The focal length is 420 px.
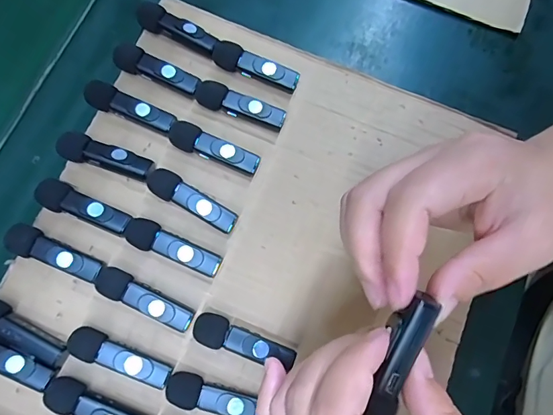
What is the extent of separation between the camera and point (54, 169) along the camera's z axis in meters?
0.320

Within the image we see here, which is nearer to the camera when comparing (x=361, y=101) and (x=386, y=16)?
(x=361, y=101)

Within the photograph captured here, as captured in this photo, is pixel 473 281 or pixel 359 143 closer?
pixel 473 281

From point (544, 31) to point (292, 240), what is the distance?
0.294 metres

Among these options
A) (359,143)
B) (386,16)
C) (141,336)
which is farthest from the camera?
(386,16)

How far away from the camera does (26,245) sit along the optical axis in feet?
0.882

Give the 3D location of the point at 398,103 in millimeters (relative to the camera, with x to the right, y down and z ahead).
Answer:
(93, -79, 321)

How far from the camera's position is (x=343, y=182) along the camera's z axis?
0.303 m

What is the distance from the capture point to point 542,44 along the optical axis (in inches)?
14.40

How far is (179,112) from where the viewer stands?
1.029ft

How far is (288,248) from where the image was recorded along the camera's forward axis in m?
0.291

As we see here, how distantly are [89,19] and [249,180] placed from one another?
208mm

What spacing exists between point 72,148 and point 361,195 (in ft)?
0.670

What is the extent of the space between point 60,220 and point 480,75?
34.8 centimetres

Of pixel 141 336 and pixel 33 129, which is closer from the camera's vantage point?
pixel 141 336

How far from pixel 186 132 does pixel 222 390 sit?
17.1 cm

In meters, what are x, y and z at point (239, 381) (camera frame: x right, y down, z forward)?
(-0.023, 0.111, 0.270)

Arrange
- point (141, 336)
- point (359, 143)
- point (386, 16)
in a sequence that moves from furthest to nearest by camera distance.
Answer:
1. point (386, 16)
2. point (359, 143)
3. point (141, 336)

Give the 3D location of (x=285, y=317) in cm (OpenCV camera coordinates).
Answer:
(0.6, 7.3, 28.0)

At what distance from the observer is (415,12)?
0.368m

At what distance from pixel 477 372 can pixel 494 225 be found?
0.161 m

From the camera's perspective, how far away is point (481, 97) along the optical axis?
1.162ft

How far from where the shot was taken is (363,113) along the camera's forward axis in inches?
12.53
